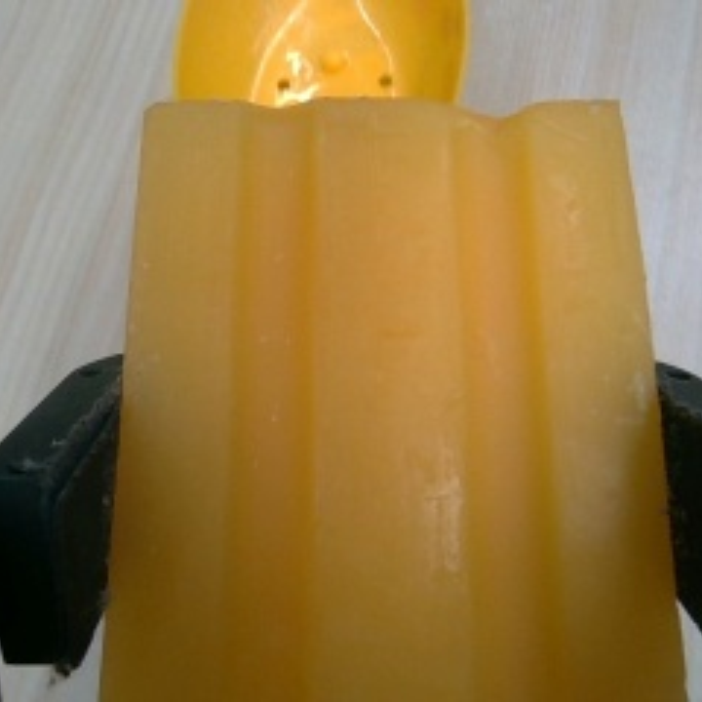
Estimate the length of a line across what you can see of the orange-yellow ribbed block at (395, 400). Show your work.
Physical size: about 6.4 cm
Endpoints: (124, 400), (653, 400)
Size in the image = 653 - 124 = 529 px
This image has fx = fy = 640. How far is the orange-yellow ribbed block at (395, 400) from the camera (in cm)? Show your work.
Distance = focal length * physical size / size in the image = 640 * 6.4 / 529 = 7.7 cm
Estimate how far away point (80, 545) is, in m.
0.071
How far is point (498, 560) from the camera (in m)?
0.073
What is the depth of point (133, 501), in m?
0.075
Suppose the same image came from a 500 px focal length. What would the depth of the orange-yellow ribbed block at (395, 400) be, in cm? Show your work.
Distance = focal length * physical size / size in the image = 500 * 6.4 / 529 = 6.0 cm
